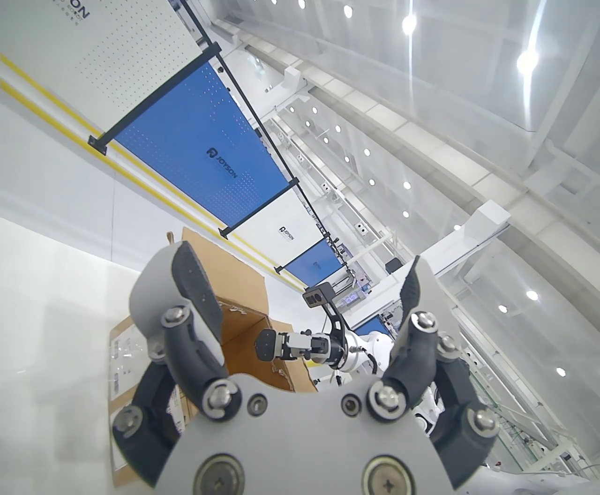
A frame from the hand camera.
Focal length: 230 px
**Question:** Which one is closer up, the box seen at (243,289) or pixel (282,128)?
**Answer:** the box seen at (243,289)

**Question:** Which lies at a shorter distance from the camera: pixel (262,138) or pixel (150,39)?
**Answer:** pixel (150,39)

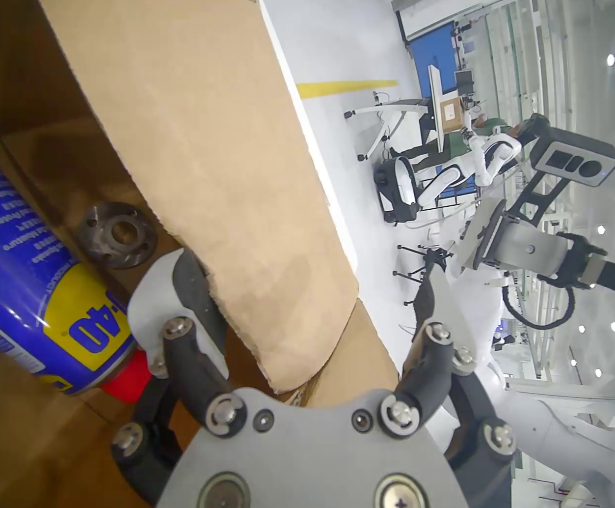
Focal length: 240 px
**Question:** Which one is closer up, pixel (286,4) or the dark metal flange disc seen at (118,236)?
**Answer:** the dark metal flange disc seen at (118,236)

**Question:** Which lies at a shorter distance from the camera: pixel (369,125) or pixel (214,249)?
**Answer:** pixel (214,249)

